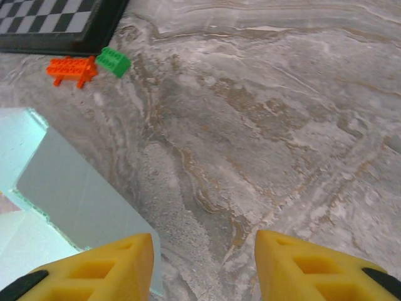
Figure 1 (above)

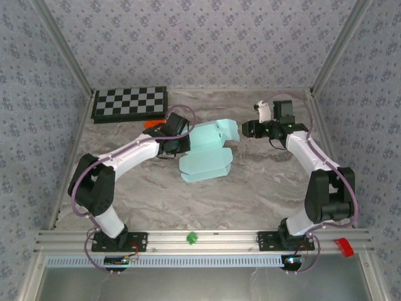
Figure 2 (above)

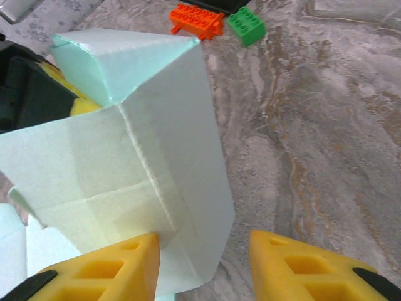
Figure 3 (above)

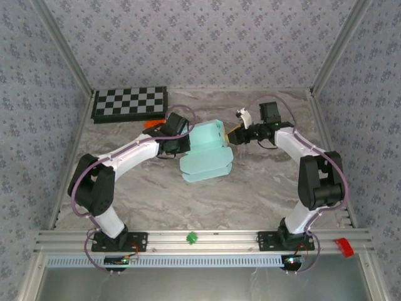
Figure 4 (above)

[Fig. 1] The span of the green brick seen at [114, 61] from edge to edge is 33 mm.
